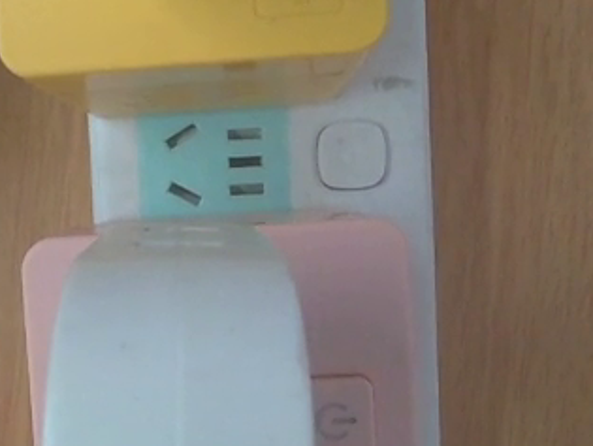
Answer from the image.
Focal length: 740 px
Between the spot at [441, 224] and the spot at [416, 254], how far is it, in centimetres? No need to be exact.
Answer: around 3 cm
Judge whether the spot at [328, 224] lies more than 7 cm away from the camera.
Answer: yes
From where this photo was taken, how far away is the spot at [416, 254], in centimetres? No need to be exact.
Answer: around 17 cm
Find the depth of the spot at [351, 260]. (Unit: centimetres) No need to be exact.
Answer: around 11 cm
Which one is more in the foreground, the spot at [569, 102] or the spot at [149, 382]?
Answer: the spot at [149, 382]
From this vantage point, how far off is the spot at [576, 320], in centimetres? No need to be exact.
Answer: around 21 cm
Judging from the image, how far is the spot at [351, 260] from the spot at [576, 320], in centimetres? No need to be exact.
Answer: around 12 cm
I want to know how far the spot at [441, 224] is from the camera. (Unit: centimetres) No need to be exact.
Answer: around 20 cm
